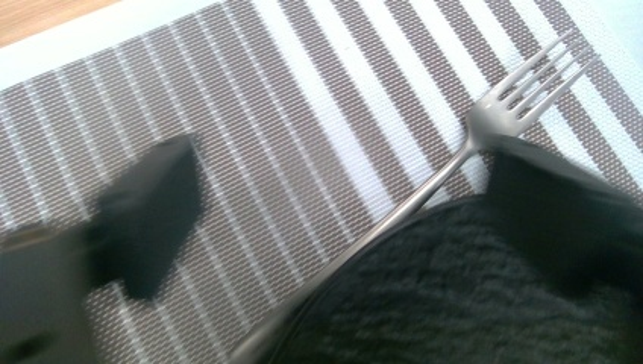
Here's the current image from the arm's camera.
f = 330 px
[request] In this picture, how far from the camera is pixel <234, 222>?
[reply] 12.5cm
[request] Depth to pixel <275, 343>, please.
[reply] 11.6cm
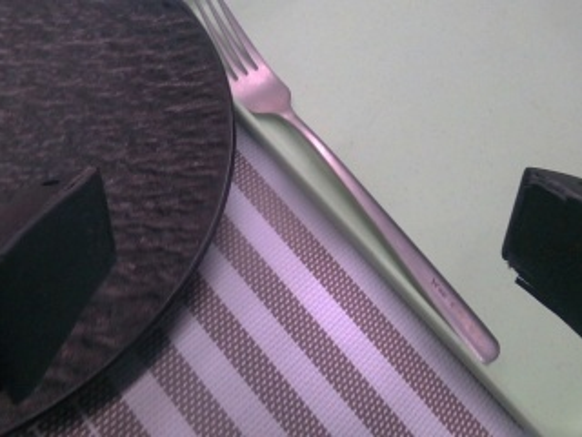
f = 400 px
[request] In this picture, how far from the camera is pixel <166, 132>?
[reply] 15.2cm
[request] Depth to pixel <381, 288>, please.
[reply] 16.2cm
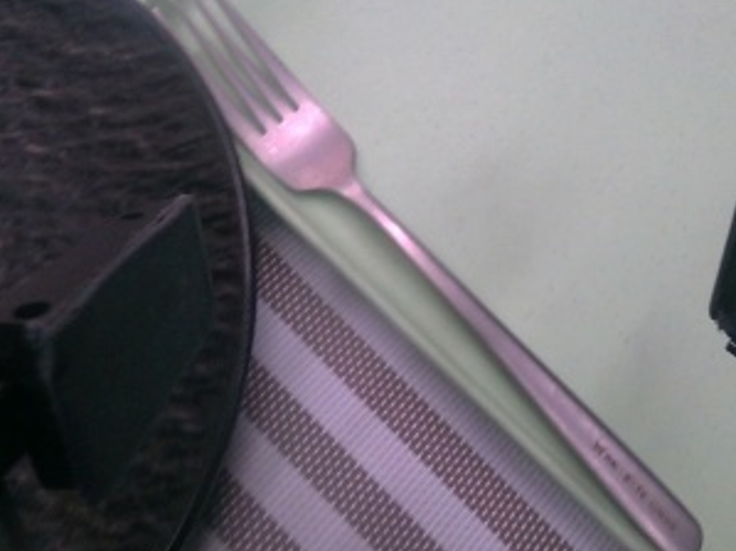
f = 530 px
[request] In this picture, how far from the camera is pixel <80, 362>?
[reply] 6.7cm
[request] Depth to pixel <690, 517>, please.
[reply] 13.1cm
